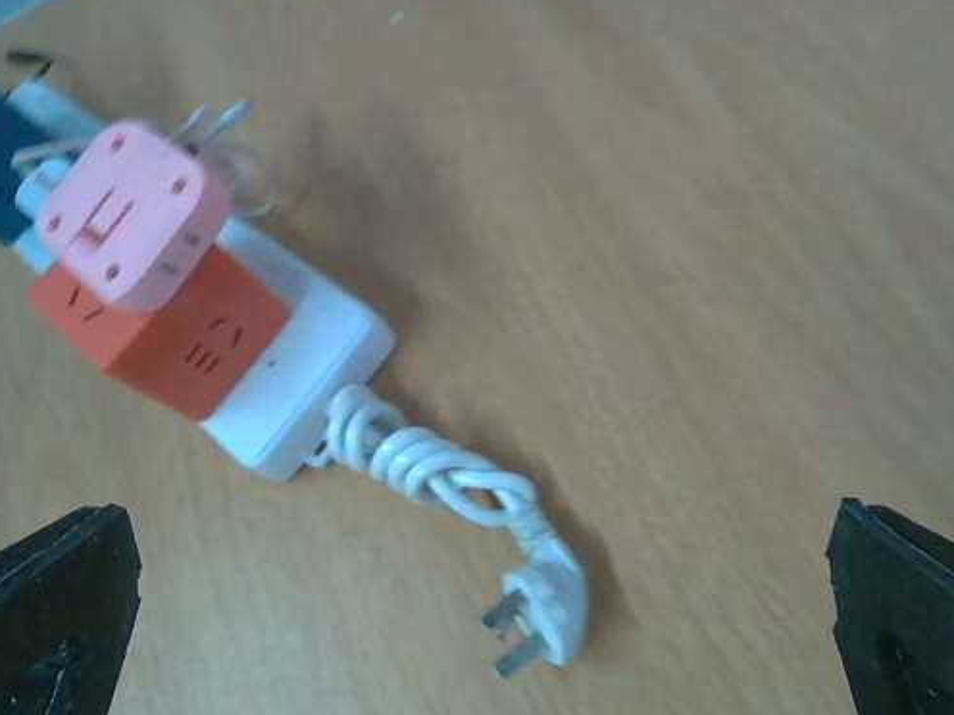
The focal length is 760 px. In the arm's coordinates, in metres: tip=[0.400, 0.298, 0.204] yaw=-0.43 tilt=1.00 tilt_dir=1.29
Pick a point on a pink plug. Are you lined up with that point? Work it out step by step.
Pink plug: pixel (137, 210)
Spot straight below the gripper: (604, 657)
Offset right in the picture ≈ -0.137 m
Offset up in the picture ≈ 0.129 m
Picture right, in the arm's axes = (cos(yaw), sin(yaw)) = (cos(-0.43), sin(-0.43)) = (0.909, -0.417)
Picture up, in the arm's axes = (-sin(yaw), cos(yaw)) = (0.417, 0.909)
Move = offset right × picture right + offset up × picture up = -0.137 × (0.909, -0.417) + 0.129 × (0.417, 0.909) = (-0.071, 0.174) m
New position = tip + move = (0.400, 0.298) + (-0.071, 0.174) = (0.329, 0.472) m
Length of the move = √((-0.071)² + 0.174²) = 0.188 m
Lined up (within 0.02 m)? 0.188 ≥ 0.02, so no
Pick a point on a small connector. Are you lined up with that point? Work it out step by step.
Small connector: pixel (543, 602)
Spot straight below the gripper: (604, 657)
Offset right in the picture ≈ -0.017 m
Offset up in the picture ≈ 0.014 m
Picture right, in the arm's axes = (cos(yaw), sin(yaw)) = (cos(-0.43), sin(-0.43)) = (0.909, -0.417)
Picture up, in the arm's axes = (-sin(yaw), cos(yaw)) = (0.417, 0.909)
Move = offset right × picture right + offset up × picture up = -0.017 × (0.909, -0.417) + 0.014 × (0.417, 0.909) = (-0.010, 0.020) m
New position = tip + move = (0.400, 0.298) + (-0.010, 0.020) = (0.390, 0.318) m
Length of the move = √((-0.010)² + 0.020²) = 0.022 m
Lined up (within 0.02 m)? 0.022 ≥ 0.02, so no
